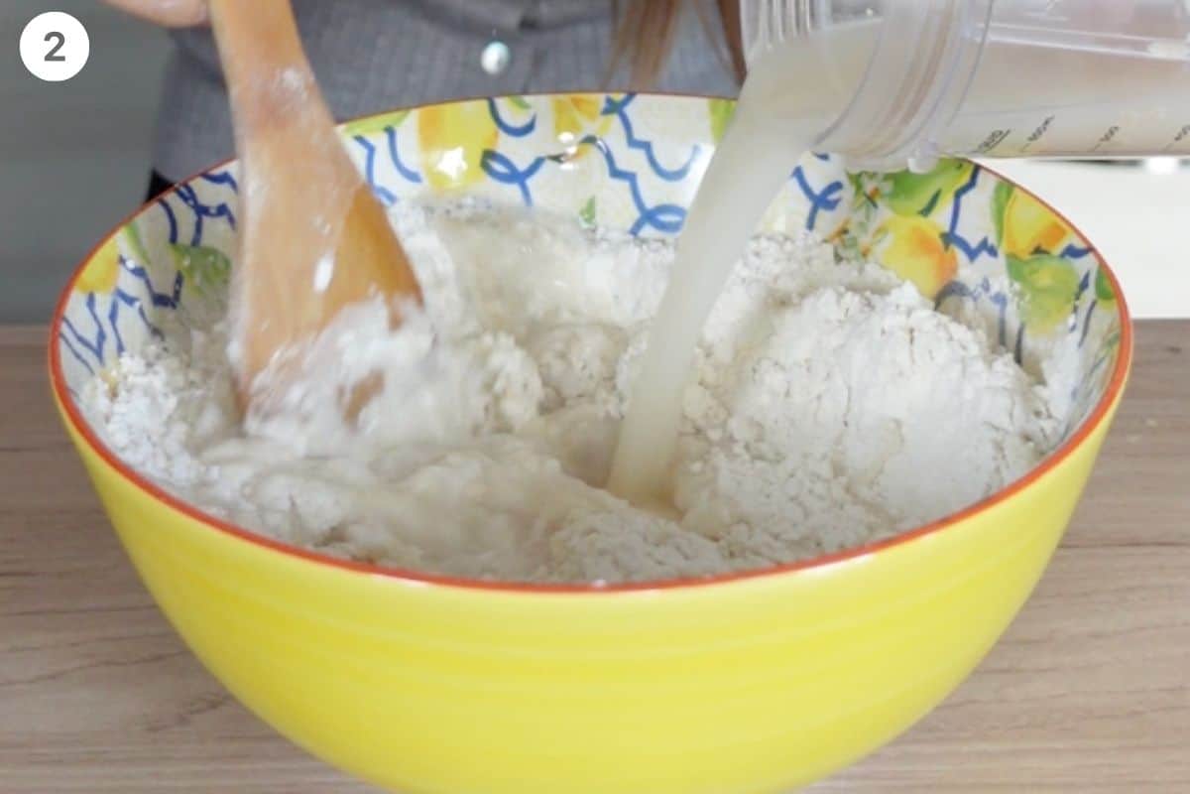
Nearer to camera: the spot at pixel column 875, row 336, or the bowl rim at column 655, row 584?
the bowl rim at column 655, row 584
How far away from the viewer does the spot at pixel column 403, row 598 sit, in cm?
around 51.1 cm
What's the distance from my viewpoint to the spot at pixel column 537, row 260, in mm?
around 749 mm
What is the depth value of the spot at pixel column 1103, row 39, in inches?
around 23.3 in
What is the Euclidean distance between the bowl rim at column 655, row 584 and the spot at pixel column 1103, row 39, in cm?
around 21.1 cm
